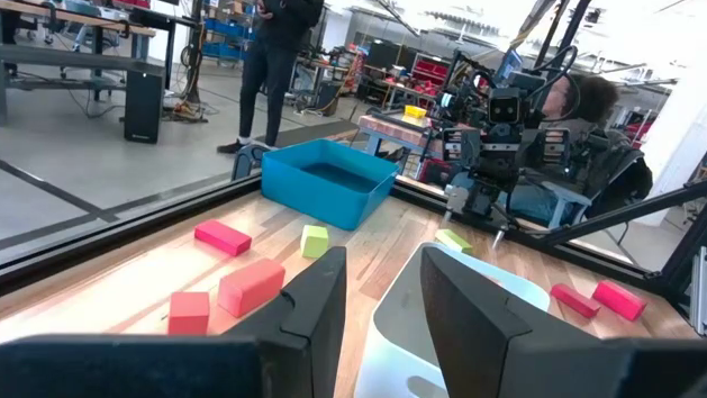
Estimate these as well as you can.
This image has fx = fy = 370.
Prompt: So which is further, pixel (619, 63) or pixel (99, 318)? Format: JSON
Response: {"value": "pixel (619, 63)"}

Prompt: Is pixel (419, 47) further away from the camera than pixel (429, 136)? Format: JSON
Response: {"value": true}

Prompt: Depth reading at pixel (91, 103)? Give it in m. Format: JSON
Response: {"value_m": 3.5}

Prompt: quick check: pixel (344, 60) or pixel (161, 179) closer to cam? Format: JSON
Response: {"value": "pixel (161, 179)"}

